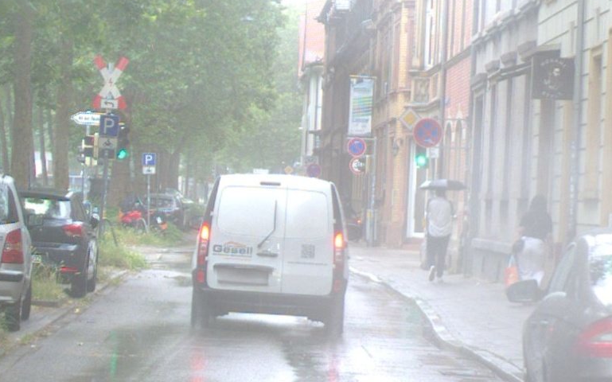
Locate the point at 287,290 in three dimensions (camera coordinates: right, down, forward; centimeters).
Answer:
(-20, 109, 3012)

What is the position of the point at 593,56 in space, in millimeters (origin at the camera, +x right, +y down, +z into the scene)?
(4188, -1951, 39755)

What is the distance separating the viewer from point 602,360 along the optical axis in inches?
572

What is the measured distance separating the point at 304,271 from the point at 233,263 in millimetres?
787

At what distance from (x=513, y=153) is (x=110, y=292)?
58.4 ft

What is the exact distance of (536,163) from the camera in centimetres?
4772

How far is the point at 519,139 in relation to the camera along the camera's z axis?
51247 mm

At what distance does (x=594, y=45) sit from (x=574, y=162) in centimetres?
418

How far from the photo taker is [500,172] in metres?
56.2

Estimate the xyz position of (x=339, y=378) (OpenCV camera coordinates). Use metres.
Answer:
(0.37, 2.06, 30.15)

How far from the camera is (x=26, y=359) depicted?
22887mm

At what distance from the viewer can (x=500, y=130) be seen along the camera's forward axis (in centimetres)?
5621

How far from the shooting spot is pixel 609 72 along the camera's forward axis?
125 feet

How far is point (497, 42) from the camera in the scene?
5549 cm

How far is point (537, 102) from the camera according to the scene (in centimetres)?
4788
